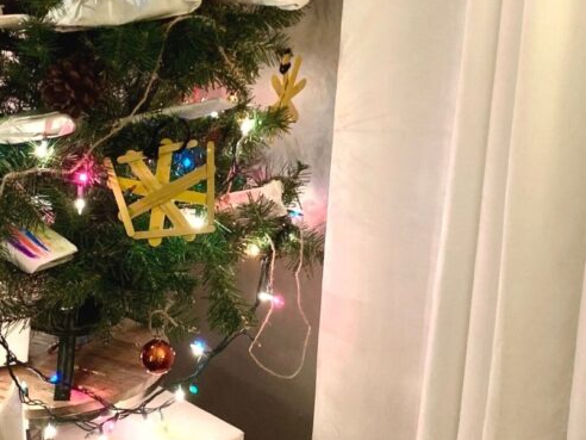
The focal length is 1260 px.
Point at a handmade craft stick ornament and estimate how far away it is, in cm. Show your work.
Location: (164, 192)
Edge pixels: (108, 185), (214, 197)
Apparent size = sqrt((214 - 108)^2 + (197 - 185)^2) = 107 px
Real size ≈ 11.6 cm
Distance = focal length * real size / apparent size = 1260 * 11.6 / 107 = 136.6 cm
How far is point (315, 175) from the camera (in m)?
1.633
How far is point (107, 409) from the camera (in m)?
1.496
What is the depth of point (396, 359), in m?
1.472
